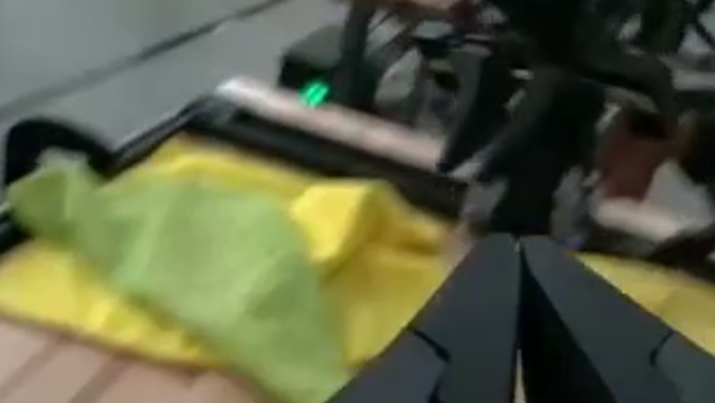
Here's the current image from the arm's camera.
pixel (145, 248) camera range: 59.7 centimetres
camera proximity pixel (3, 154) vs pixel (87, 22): pixel (3, 154)
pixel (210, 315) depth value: 54.5 centimetres
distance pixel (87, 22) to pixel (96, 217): 319.2 centimetres
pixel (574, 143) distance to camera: 71.4 centimetres
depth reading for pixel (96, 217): 61.6 centimetres
